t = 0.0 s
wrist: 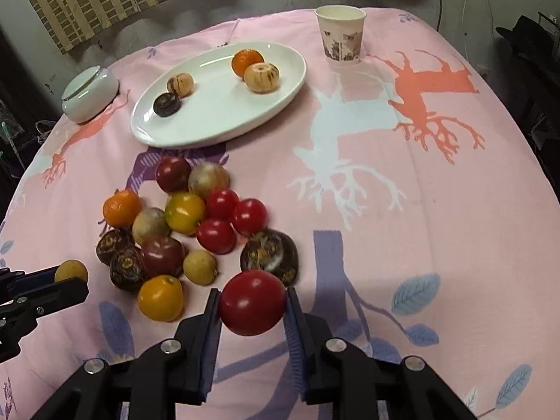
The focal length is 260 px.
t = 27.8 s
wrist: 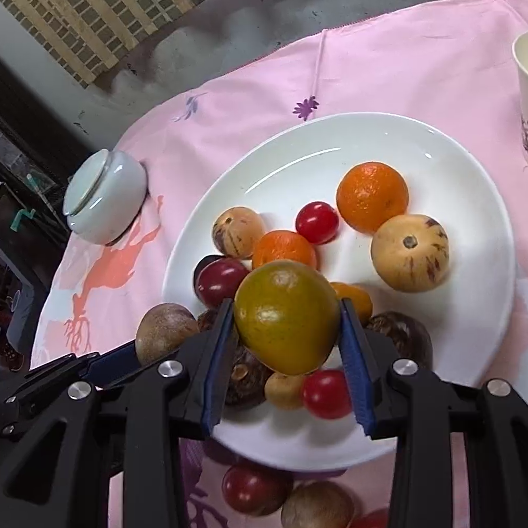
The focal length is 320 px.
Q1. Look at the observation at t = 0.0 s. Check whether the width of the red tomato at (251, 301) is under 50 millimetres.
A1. yes

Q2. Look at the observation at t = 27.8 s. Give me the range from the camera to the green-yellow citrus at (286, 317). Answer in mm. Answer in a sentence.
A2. The depth is 100 millimetres.

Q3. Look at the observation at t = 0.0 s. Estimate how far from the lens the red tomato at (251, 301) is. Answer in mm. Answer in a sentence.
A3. It's about 108 millimetres away.

